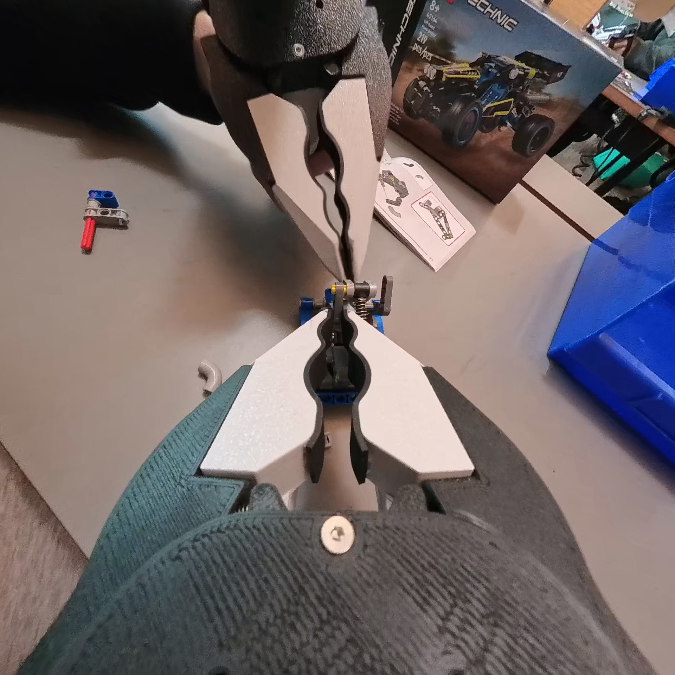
Is the grey table seen at [146, 328] further away from the camera than point [415, 243]? Answer: Nope.
Which of point [228, 160] and point [555, 239] is at the greater distance from the camera? Answer in a sentence. Answer: Point [555, 239] is further away.
Seen from the camera, which is farther off, point [92, 134] or point [646, 313]? Answer in a sentence. Answer: That's point [646, 313].
Could you estimate how far point [462, 317] is from the camera? Answer in a sentence. Answer: It's roughly 254 mm from the lens.
